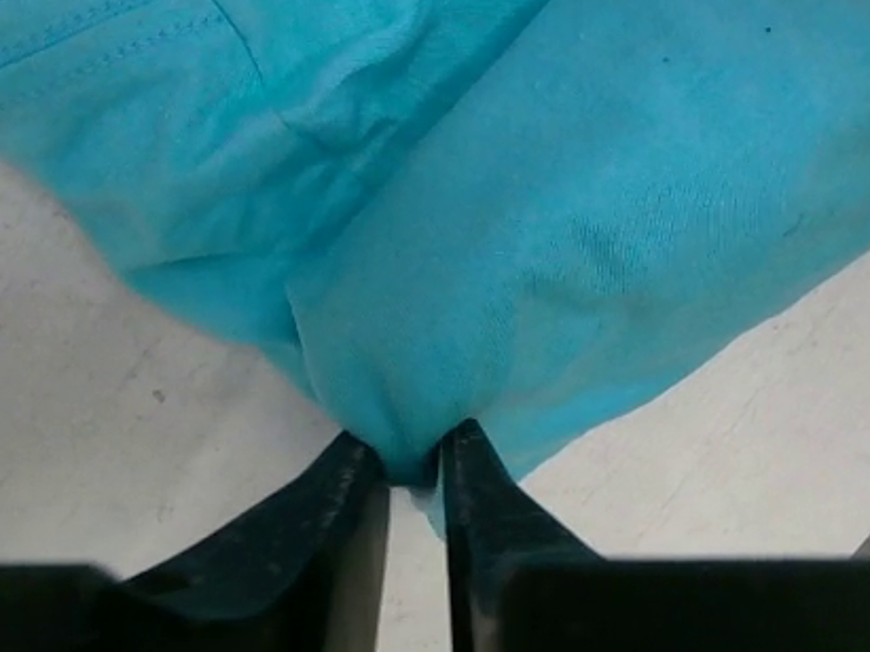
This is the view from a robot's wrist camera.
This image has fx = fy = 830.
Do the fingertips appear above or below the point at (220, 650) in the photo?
above
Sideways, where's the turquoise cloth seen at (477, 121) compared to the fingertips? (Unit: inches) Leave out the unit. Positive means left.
-0.4
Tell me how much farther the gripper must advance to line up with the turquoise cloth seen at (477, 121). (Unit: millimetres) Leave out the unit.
40
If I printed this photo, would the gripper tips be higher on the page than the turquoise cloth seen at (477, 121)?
no
